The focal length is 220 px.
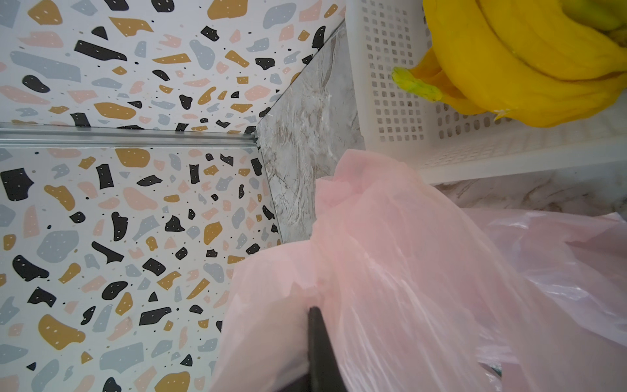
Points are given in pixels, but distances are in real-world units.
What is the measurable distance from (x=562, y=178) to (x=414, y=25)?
23.7 cm

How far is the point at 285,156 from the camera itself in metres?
0.564

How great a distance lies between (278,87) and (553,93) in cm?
48.4

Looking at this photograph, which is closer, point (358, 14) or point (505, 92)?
point (505, 92)

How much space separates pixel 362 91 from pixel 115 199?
56.9 centimetres

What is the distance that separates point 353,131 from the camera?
39.7cm

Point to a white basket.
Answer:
[389,85]

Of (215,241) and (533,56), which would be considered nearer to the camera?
(533,56)

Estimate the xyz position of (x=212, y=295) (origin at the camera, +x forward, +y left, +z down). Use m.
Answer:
(0.568, 0.251, 0.243)

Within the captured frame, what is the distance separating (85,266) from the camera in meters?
0.446

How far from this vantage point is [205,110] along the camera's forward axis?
535 mm

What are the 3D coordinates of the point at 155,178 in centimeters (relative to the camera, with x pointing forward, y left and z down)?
(55.1, 38.5, -3.8)

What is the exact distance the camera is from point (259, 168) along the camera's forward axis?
0.734 m

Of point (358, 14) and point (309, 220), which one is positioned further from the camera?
point (309, 220)

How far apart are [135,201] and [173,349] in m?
0.329

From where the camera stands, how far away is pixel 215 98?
19.89 inches

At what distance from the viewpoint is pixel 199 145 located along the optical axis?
0.622 meters

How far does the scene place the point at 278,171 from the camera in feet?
1.962
